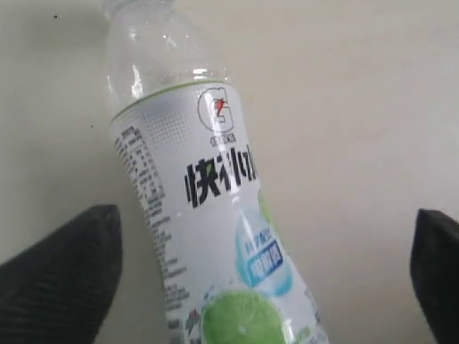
- Compute the displacement from the fingertips to the bottle near (239, 299) in the end-effector frame. (in millimetres)
- Left: 13 millimeters; down: 59 millimeters; forward: 42 millimeters.
